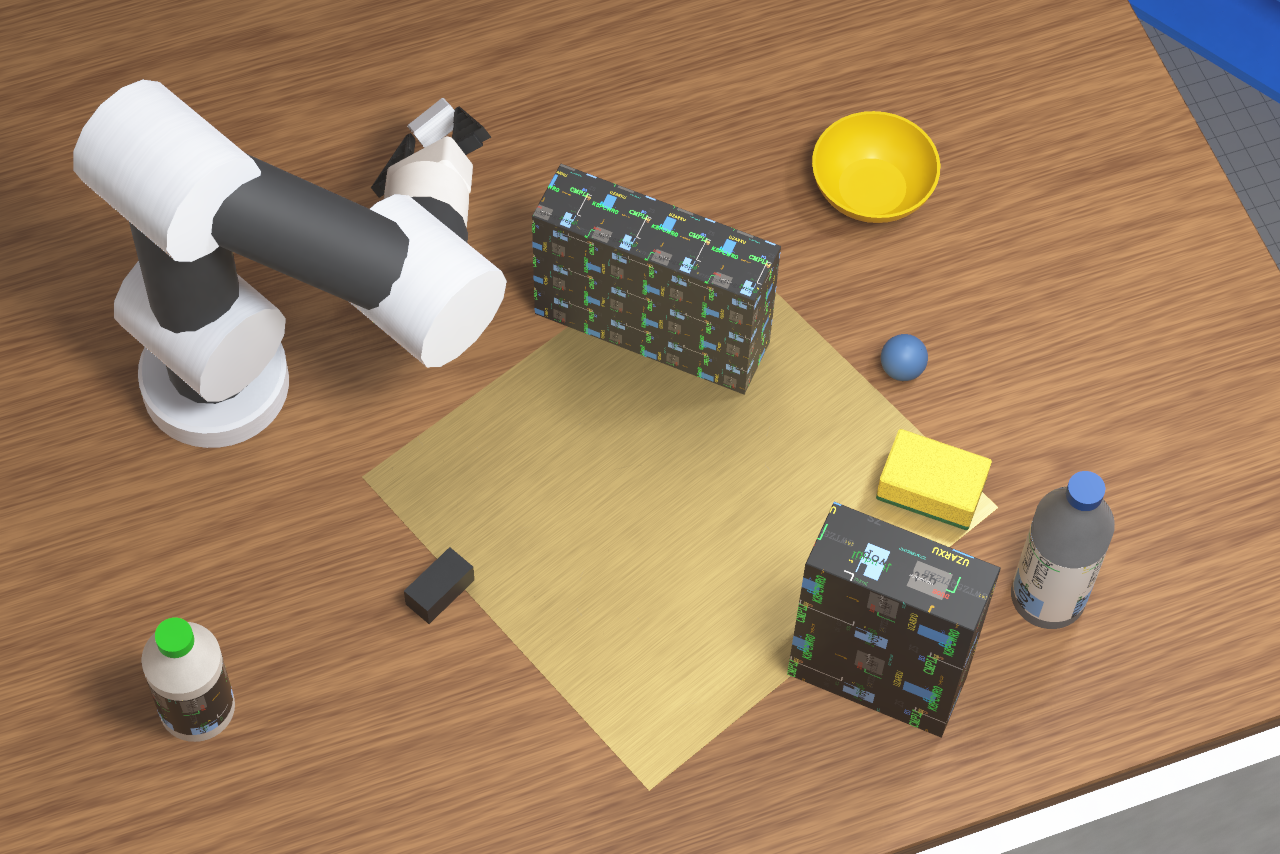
| range to the bottle at (1063, 553) | 2.2m |
| spatial distance the bottle at (1063, 553) to the block at (439, 585) | 0.5m |
| depth of the block at (439, 585) | 2.3m |
| the box at (653, 278) depth (from camera) | 2.3m |
| point (414, 175) depth value | 2.3m |
| est. distance point (606, 168) to point (550, 674) | 0.5m |
| estimated depth of point (550, 674) | 2.3m |
| point (606, 168) distance to camera | 2.6m |
